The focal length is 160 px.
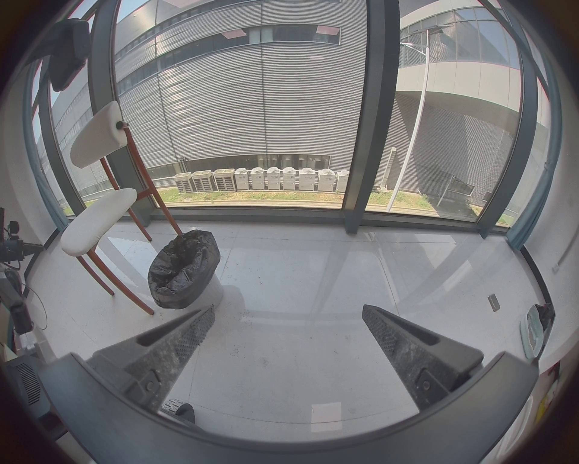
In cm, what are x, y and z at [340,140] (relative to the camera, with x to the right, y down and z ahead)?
(26.3, -46.5, 70.8)

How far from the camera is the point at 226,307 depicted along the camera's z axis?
0.58 meters

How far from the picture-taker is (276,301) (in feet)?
2.01

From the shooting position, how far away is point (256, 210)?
975mm

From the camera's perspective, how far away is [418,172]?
75.7 centimetres

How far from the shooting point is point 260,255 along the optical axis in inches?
30.90

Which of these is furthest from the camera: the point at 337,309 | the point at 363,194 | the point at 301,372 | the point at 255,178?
the point at 255,178

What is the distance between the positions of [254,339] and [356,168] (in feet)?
2.92

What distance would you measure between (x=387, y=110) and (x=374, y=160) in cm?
21.7

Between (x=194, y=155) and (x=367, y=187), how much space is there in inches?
37.85

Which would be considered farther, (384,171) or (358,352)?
(384,171)

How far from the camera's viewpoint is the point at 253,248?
816 mm

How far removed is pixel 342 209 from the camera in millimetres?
965

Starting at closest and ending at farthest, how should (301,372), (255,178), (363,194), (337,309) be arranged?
(301,372) → (337,309) → (363,194) → (255,178)

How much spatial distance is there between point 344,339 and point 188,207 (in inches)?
47.34

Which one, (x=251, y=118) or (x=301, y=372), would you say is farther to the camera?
(x=251, y=118)

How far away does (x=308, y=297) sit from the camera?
2.040 feet

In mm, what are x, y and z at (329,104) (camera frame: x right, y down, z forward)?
(194, -595, 596)

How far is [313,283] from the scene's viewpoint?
67.1 centimetres

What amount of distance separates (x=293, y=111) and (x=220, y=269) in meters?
0.84

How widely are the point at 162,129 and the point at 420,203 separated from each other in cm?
173.1

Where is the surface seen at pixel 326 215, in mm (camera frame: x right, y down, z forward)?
(233, -101, 936)
